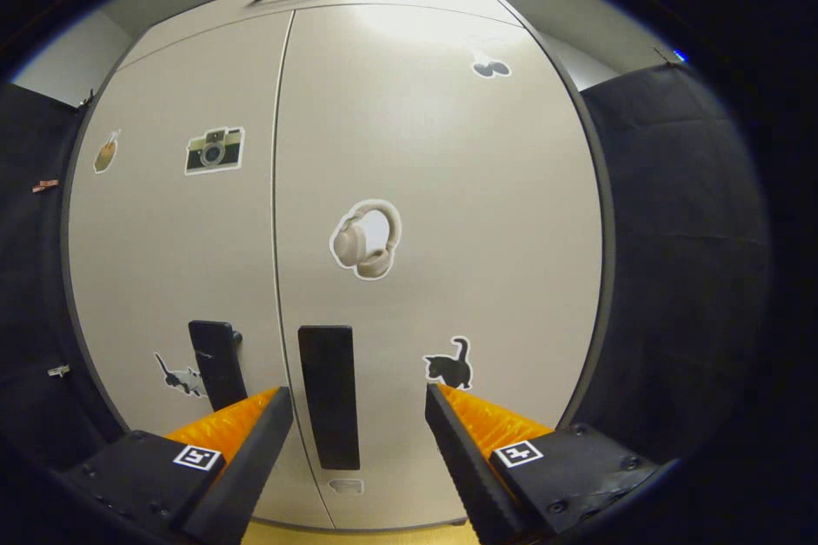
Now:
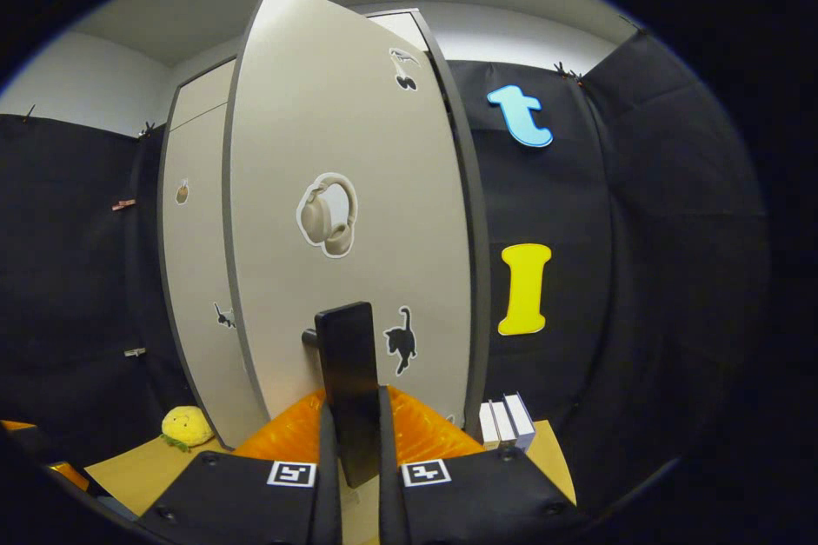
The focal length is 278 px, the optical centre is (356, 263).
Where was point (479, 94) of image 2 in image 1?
hidden
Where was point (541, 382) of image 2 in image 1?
hidden
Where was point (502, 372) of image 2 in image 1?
hidden
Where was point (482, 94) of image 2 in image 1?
hidden
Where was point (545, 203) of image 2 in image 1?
hidden
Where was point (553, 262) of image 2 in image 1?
hidden
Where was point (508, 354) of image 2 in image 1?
hidden
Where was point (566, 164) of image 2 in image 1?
hidden
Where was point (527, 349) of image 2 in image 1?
hidden
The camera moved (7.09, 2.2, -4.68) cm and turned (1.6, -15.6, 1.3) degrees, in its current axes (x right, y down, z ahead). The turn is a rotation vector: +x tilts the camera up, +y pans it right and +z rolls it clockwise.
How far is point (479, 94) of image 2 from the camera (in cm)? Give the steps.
In image 1: hidden, so can't triangulate
Depth ≈ 46.7 cm
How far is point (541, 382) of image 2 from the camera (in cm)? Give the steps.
In image 1: hidden, so can't triangulate
Depth ≈ 50.2 cm
